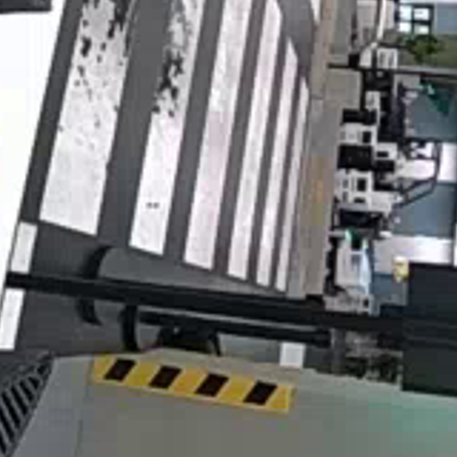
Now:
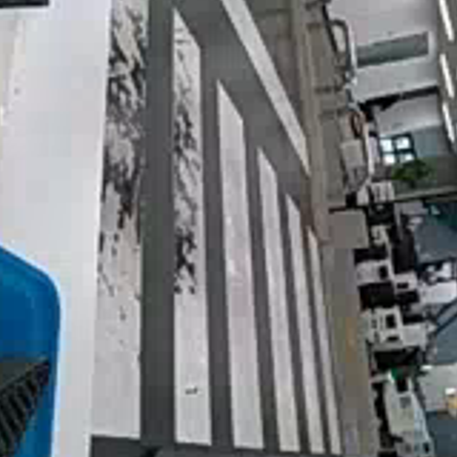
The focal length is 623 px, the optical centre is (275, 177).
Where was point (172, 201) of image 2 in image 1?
[168, 21]
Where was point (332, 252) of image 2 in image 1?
[321, 107]
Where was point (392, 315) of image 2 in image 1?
[365, 179]
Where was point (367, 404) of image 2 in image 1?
[320, 253]
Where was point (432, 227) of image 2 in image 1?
[424, 105]
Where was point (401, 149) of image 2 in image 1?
[418, 20]
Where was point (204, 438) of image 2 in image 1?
[156, 248]
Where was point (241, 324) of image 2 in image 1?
[213, 154]
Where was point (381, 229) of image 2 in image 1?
[375, 96]
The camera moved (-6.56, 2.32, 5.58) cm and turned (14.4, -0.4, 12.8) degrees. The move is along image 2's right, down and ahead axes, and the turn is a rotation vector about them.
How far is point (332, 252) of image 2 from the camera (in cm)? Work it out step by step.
In image 1: (321, 107)
Lens distortion: small
With the camera's turn undone = (321, 107) rotated by (-14.4, 0.4, -12.8) degrees = (326, 254)
Shift in x = 326 - 332 = -6 px, too small to triangulate
Depth ≈ 737.6 cm
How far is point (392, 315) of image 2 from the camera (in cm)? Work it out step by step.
In image 1: (365, 179)
Lens distortion: small
With the camera's turn undone = (365, 179) rotated by (-14.4, 0.4, -12.8) degrees = (388, 316)
Shift in x = 388 - 392 = -4 px, too small to triangulate
Depth ≈ 940.7 cm
